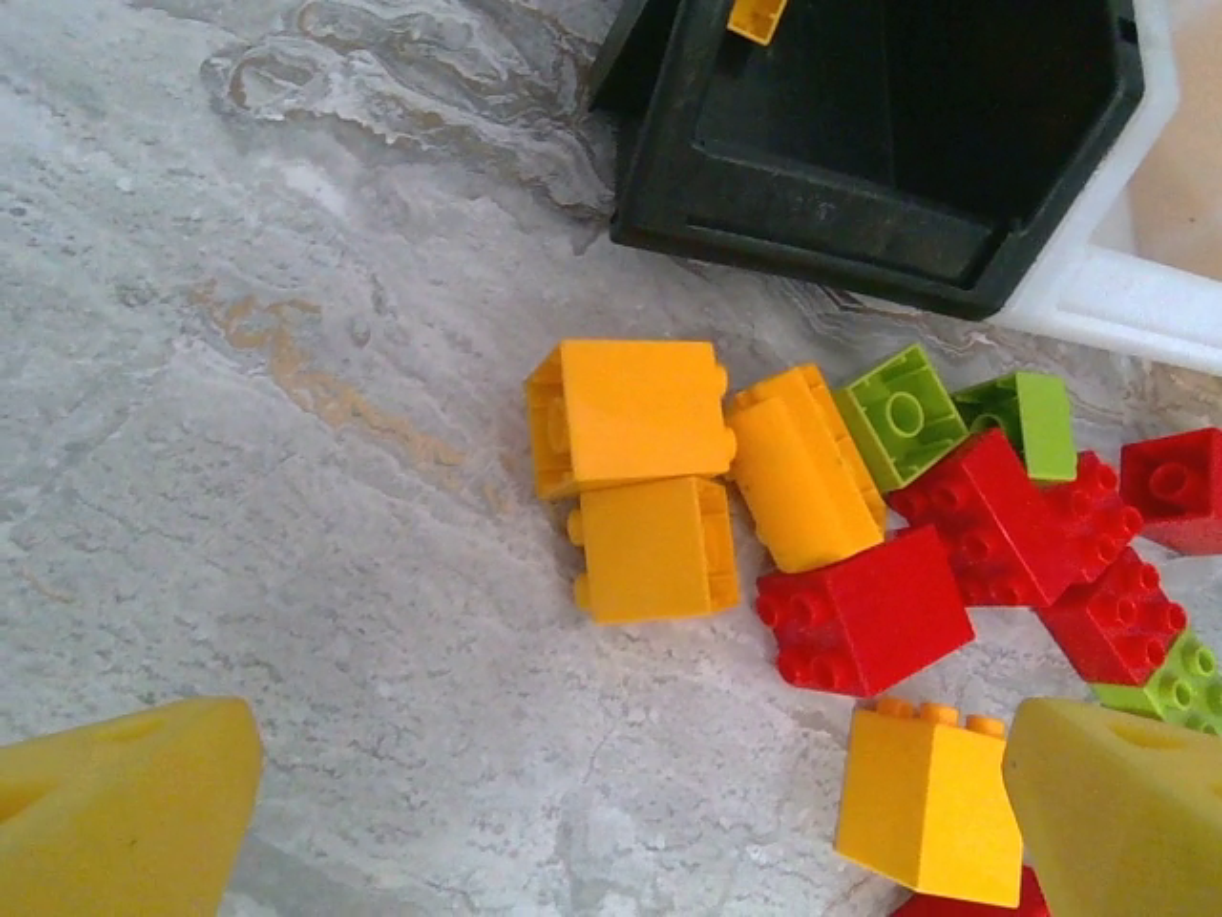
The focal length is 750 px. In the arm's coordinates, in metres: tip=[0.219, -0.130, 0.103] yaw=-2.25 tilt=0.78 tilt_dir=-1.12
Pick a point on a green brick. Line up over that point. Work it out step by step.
Green brick: pixel (902, 415)
Where the gripper would land: (481, 696)
Gap right in the image ≈ 0.114 m
Gap up in the image ≈ 0.075 m
Image right, in the arm's axes = (cos(yaw), sin(yaw)) = (cos(-2.25), sin(-2.25)) = (-0.628, -0.778)
Image up, in the arm's axes = (-sin(yaw), cos(yaw)) = (0.778, -0.628)
Move = gap right × image right + gap up × image up = 0.114 × (-0.628, -0.778) + 0.075 × (0.778, -0.628) = (-0.013, -0.136) m
Goal = tip + move = (0.219, -0.130) + (-0.013, -0.136) = (0.206, -0.266) m
Distance to move = √((-0.013)² + (-0.136)²) = 0.137 m
Lined up already (within 0.02 m)? 0.137 ≥ 0.02, so no
